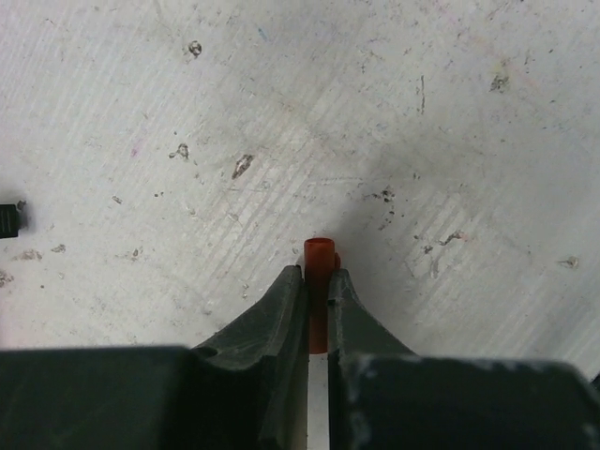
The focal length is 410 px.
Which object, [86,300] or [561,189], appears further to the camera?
[86,300]

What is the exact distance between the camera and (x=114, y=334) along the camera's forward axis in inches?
6.78

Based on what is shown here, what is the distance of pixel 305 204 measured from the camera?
15.1 centimetres

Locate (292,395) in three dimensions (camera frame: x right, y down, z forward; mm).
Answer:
(-1, 34, 81)

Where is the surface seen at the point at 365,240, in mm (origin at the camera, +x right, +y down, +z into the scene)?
(24, 6, 149)

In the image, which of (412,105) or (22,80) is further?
(22,80)

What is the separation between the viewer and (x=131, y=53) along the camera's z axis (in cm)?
15.2

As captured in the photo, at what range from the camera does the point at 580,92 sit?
0.130m

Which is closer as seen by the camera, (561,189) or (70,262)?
(561,189)

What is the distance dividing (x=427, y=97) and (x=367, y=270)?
6.5 centimetres

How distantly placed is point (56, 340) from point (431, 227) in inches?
6.33

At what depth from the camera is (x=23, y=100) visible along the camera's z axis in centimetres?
16.2

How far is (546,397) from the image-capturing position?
30 mm

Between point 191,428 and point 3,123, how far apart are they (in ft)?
0.570

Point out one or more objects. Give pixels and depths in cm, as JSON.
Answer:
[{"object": "small red marker cap", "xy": [317, 257], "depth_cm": 14.1}]

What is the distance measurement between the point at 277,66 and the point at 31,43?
0.304 ft

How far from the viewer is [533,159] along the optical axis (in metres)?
0.135

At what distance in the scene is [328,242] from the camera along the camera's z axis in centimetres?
14.2
